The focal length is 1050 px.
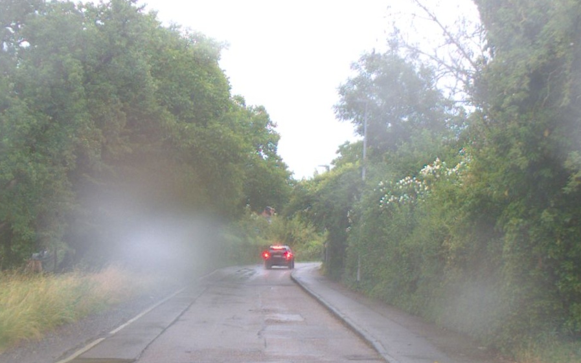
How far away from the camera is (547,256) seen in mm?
14695

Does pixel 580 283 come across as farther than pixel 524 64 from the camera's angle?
Yes

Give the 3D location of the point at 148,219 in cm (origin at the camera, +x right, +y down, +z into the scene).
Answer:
(-542, 137, 3977)

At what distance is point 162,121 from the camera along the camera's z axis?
3970cm

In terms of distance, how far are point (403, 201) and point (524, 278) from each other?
1149 centimetres

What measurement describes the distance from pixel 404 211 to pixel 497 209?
9356 millimetres

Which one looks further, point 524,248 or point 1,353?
point 1,353

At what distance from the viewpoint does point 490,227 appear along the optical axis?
54.5ft

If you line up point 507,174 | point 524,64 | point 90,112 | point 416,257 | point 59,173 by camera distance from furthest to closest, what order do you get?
point 59,173
point 90,112
point 416,257
point 507,174
point 524,64

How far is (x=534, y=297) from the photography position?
49.0 ft

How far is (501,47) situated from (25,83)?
17193 mm

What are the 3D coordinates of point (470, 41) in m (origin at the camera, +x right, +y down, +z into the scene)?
(2.72, -2.01, 16.00)

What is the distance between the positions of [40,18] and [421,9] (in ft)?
48.5

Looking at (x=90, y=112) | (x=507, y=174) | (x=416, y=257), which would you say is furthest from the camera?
(x=90, y=112)

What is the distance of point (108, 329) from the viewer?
2064 centimetres

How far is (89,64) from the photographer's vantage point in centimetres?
2833

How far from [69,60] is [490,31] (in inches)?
585

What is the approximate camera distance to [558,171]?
1410 centimetres

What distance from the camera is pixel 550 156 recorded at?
1426cm

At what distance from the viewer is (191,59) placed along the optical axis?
4351 cm

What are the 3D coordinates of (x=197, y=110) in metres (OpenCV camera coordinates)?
(-3.84, -2.77, 43.30)

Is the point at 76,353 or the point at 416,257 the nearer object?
the point at 76,353

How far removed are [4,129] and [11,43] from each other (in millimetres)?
4097
